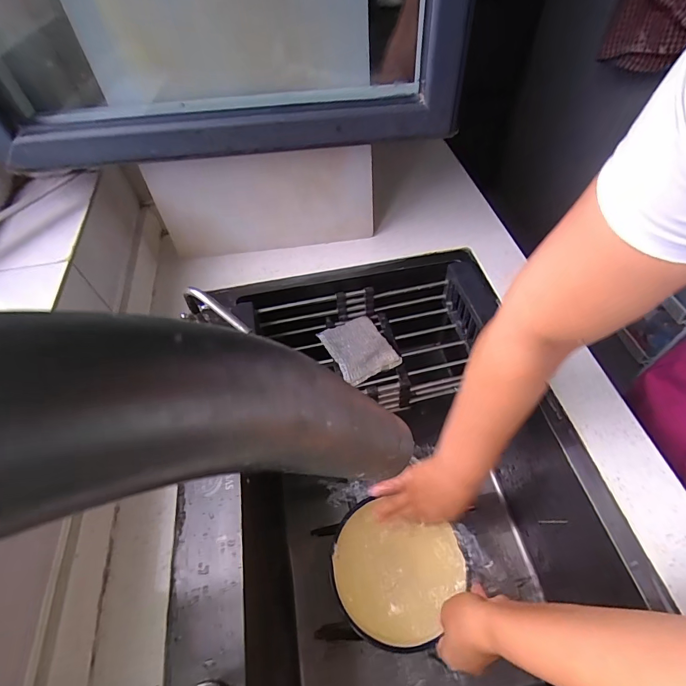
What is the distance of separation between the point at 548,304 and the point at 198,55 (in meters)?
1.049

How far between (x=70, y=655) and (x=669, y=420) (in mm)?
695

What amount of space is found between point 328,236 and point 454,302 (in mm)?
241

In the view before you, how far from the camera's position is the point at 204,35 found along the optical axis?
3.023 feet

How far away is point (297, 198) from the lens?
23.93 inches

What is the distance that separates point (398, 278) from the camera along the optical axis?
2.097ft

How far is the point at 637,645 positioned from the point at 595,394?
0.281m

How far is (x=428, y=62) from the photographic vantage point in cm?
43.5

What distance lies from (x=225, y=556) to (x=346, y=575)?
174mm

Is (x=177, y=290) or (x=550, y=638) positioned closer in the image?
(x=550, y=638)

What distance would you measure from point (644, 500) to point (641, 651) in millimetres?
183

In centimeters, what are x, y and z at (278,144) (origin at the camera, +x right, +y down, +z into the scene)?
(-7.9, -24.6, 49.7)

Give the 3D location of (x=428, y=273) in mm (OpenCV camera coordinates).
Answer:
(141, -113, 643)

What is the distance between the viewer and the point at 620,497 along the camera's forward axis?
0.400 m

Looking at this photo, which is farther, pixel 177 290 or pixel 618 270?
pixel 177 290

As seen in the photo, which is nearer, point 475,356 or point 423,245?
point 475,356

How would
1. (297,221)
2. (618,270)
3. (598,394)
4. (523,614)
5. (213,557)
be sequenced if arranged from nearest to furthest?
(618,270)
(523,614)
(213,557)
(598,394)
(297,221)

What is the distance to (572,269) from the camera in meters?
0.296

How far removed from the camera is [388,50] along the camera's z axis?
0.895 m

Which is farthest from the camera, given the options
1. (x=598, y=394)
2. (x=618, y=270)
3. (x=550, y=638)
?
(x=598, y=394)

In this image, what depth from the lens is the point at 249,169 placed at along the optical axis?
54.0 centimetres

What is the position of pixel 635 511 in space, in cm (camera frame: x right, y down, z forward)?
(30.1, 17.3, 38.9)

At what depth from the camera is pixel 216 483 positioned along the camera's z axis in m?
0.436
